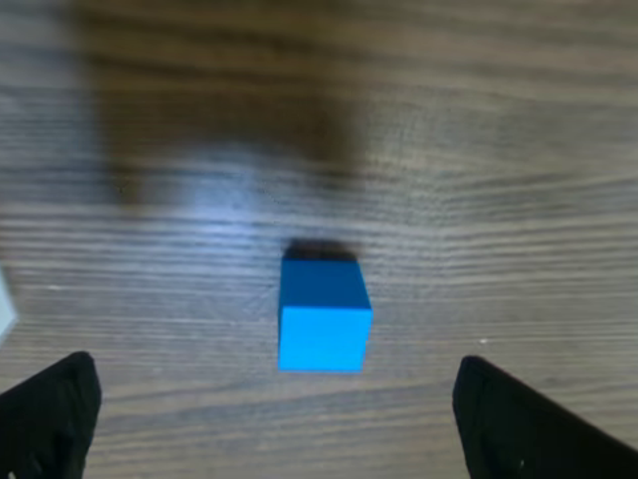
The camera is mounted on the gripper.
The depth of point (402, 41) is 0.114 meters.
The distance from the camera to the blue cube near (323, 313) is 0.124 meters.
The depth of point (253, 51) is 0.111 meters.
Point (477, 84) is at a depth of 0.122 meters.
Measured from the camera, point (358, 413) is 0.188 meters away.
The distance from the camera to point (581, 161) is 0.137 meters.
